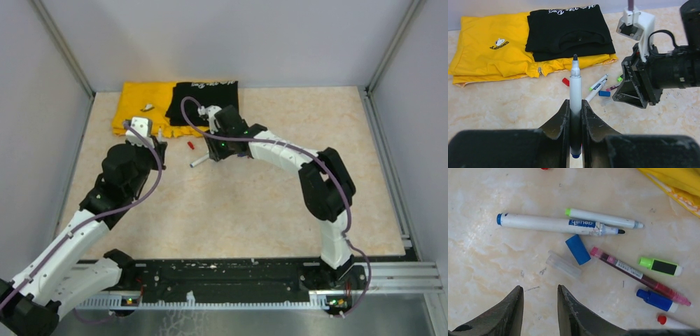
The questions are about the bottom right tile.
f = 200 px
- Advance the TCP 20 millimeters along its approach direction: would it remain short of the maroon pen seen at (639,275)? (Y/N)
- Y
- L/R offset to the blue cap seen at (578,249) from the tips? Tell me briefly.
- Should be 38 millimeters to the right.
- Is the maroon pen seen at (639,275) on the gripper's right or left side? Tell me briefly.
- Right, as far as I can tell.
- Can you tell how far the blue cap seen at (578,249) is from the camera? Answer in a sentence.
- Its depth is about 208 millimeters.
